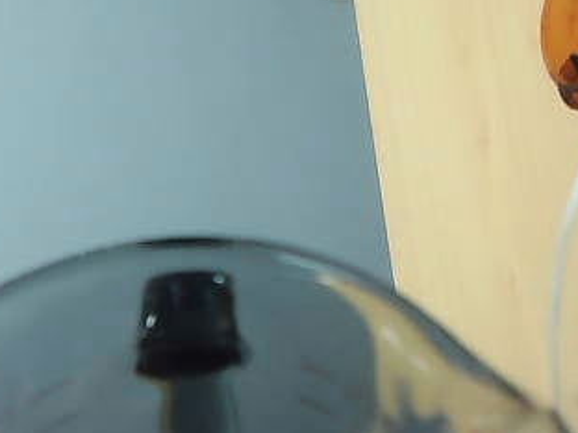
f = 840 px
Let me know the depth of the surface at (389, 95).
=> 27.8 in
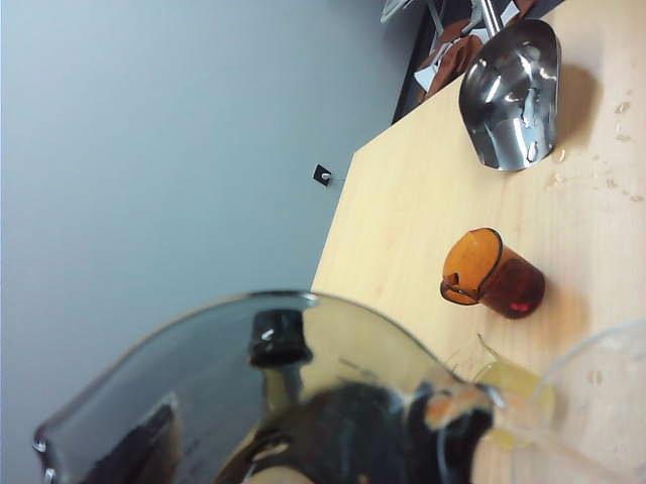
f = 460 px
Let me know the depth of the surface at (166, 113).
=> 70.5 in
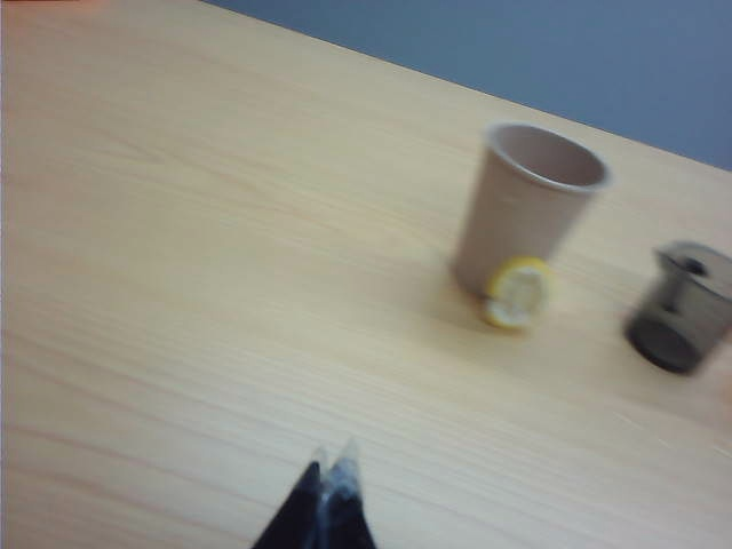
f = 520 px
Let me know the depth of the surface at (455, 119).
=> 21.9 in
